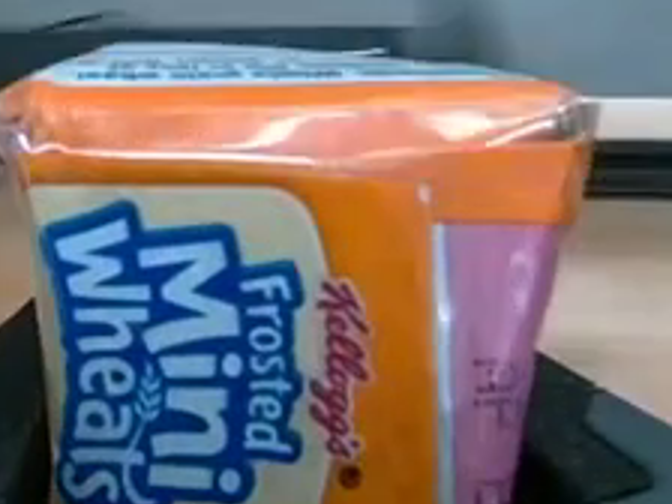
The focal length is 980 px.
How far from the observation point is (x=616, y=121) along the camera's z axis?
0.420m

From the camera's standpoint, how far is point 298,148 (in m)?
0.071

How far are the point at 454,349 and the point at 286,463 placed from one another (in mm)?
14

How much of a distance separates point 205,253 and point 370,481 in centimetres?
2.0

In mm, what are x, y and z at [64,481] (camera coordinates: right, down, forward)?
(-20, 17, 70)

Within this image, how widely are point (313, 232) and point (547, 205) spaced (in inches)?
0.67

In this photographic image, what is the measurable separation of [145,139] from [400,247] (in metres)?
0.020

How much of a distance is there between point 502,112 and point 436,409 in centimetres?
2.2

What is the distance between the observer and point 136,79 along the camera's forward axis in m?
0.076

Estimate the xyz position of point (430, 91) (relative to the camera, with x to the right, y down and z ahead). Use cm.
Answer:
(0.7, -1.2, 7.5)

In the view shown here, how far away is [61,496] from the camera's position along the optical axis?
0.070 m

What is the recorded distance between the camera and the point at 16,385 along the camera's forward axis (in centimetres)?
7.4

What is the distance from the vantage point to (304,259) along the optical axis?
0.071 metres

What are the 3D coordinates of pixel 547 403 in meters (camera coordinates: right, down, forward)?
(0.015, 0.011, 0.078)

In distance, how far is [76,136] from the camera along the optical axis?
70mm

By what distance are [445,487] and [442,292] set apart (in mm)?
13

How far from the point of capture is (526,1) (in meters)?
1.365

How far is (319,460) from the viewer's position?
7.2 cm
